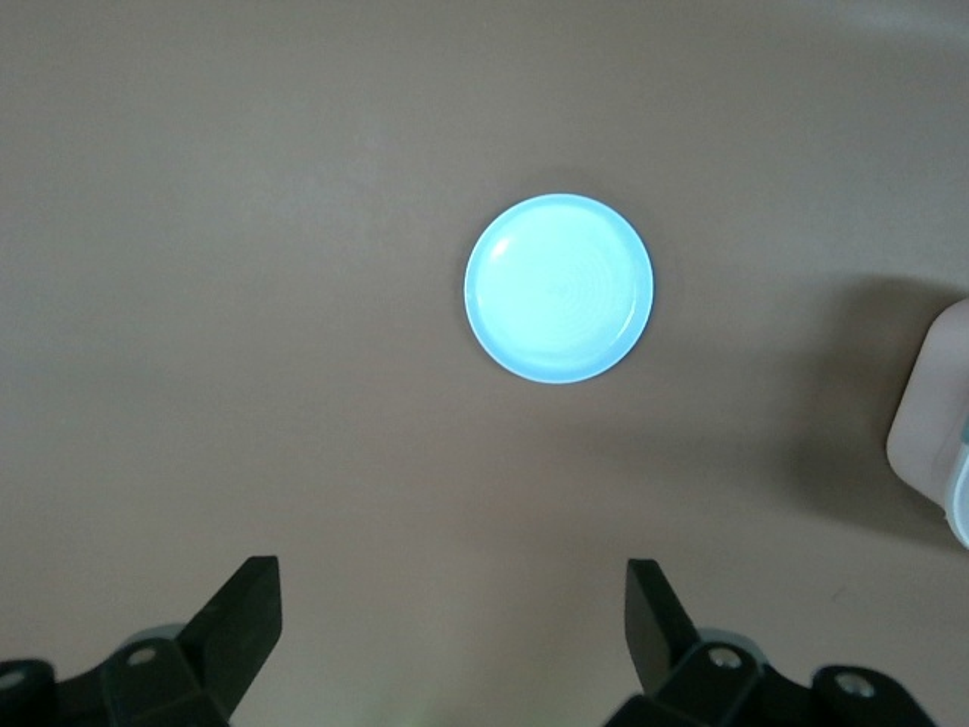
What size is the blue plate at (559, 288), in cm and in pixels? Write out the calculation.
Physical size ≈ 18.8 cm
Opposite edges: (464, 289), (654, 289)
Size in the image = 654 - 464 = 190 px
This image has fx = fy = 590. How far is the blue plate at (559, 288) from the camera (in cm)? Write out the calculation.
Depth = focal length × physical size / size in the image = 590 × 18.8 / 190 = 58.4 cm
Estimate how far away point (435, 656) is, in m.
0.681
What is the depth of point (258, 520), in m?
0.669
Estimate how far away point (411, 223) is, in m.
0.599
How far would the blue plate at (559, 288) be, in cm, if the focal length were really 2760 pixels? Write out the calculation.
Depth = focal length × physical size / size in the image = 2760 × 18.8 / 190 = 273.1 cm
